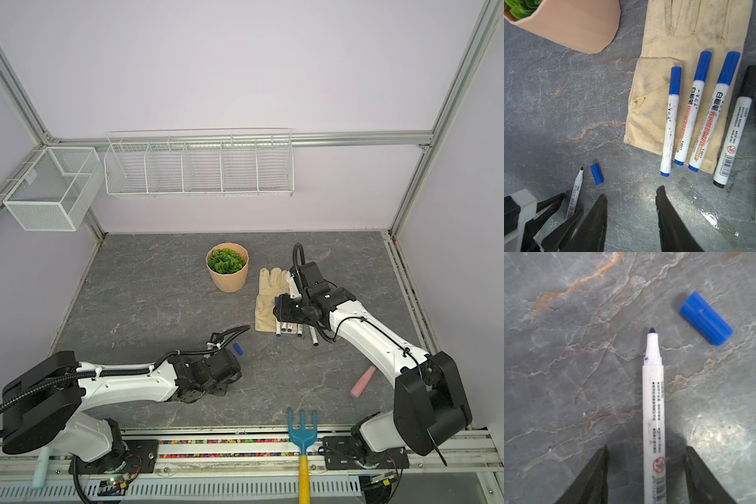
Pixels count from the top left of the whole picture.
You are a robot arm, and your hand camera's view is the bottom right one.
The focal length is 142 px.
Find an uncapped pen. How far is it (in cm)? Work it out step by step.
Position in the image: (653, 405)
Opposite edges: (643, 416), (664, 415)
Span in the image = √((664 − 643)² + (416 − 415)²) = 21 px
Real span ≈ 1.3 cm
Distance = focal length × real span ÷ span in the image = 142 × 1.3 ÷ 21 = 8.8 cm
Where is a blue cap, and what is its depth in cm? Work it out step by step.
Position in the image: (706, 318)
Opposite edges: (686, 300), (725, 341)
Span in the image = √((725 − 686)² + (341 − 300)²) = 57 px
Real span ≈ 3.4 cm
Distance = focal length × real span ÷ span in the image = 142 × 3.4 ÷ 57 = 8.5 cm
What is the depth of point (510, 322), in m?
0.101
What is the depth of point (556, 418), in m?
0.099
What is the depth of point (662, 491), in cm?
8.7
